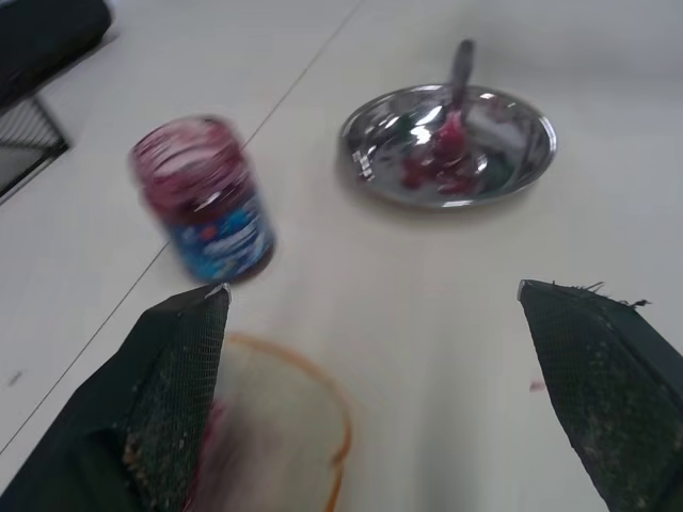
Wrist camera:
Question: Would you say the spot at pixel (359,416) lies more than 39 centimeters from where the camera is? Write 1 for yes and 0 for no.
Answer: 0

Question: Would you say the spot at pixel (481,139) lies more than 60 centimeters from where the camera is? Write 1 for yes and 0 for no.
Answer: 0

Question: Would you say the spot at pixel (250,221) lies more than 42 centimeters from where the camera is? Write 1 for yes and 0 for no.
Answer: 0

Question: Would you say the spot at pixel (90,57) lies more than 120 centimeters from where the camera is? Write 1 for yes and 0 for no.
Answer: 0

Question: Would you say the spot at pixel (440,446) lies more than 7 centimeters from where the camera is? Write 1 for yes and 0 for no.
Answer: 1

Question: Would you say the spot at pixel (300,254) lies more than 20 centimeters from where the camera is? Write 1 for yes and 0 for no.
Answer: 1

